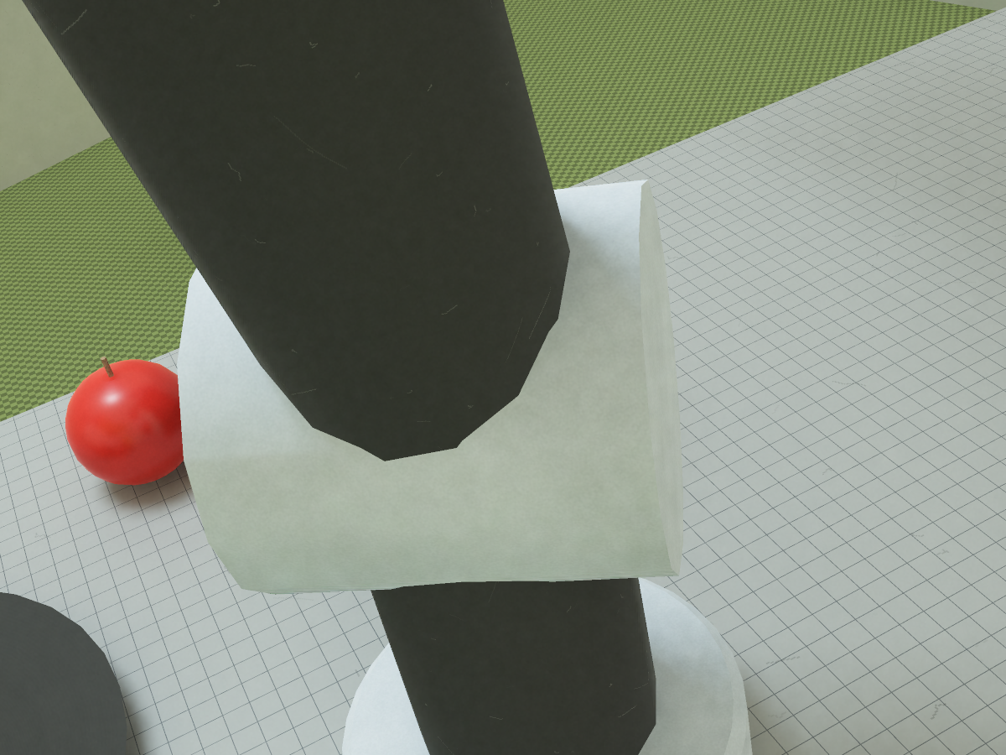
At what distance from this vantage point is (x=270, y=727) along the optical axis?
0.479 meters

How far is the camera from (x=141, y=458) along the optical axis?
0.583 metres

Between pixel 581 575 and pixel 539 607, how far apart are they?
0.073 feet

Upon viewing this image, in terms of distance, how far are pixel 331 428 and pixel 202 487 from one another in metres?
0.039

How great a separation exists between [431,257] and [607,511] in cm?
8.2

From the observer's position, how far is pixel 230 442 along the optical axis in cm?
30.1

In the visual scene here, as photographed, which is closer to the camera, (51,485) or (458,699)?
(458,699)

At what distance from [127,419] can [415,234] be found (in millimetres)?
377

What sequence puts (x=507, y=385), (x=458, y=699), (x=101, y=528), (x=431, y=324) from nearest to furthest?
(x=431, y=324)
(x=507, y=385)
(x=458, y=699)
(x=101, y=528)

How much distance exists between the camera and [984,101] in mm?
759

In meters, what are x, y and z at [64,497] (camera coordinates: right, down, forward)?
(-0.212, 0.058, 0.616)

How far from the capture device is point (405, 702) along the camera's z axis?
43.1 cm

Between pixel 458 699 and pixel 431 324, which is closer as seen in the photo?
pixel 431 324

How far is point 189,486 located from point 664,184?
1.080 feet

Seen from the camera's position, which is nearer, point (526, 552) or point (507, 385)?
point (507, 385)

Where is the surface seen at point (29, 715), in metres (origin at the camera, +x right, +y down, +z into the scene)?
(-0.183, 0.131, 0.493)

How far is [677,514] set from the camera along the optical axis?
34.2cm

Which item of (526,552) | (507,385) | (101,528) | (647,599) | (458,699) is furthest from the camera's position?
(101,528)

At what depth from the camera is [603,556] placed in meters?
0.306

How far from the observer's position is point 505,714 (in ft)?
1.184

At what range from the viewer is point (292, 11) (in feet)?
0.627

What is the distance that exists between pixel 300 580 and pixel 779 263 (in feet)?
1.330

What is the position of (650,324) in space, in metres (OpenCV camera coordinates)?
(0.035, -0.013, 0.305)
